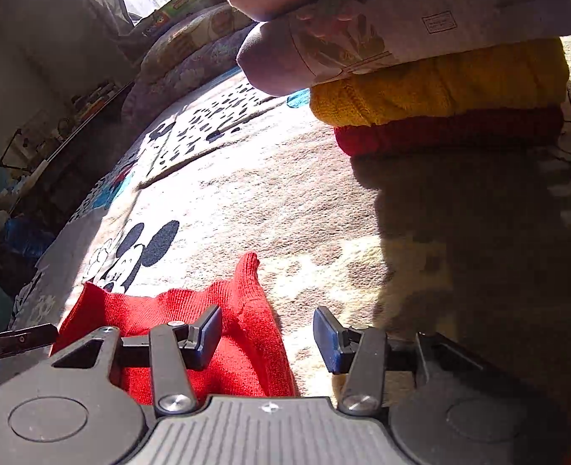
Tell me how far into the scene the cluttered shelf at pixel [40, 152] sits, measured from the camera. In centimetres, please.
143.2 cm.
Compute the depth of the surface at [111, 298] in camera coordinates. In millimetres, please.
280 mm.
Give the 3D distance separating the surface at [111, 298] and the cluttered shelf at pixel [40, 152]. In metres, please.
1.828 m.
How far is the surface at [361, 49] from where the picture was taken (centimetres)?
15.4 cm.
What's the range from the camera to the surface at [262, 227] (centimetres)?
27.1 cm.
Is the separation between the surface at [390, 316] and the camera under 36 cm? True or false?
True.
